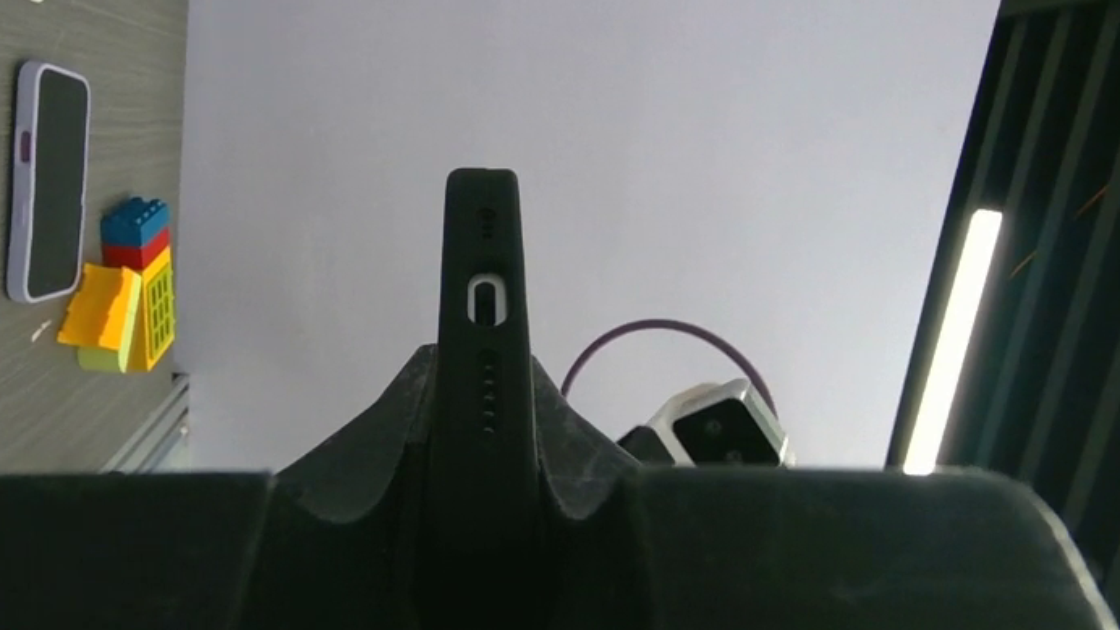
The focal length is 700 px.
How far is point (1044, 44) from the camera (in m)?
2.103
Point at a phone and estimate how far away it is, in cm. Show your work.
Location: (52, 89)
Endpoints: (42, 299), (54, 65)
Size in pixels = sqrt((54 - 42)**2 + (299 - 65)**2) = 234 px
Actual size ~ 15.2 cm
Depth = focal length * actual size / size in pixels = 700 * 15.2 / 234 = 45.5 cm
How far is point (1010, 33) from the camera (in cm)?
220.3
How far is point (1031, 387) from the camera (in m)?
2.066
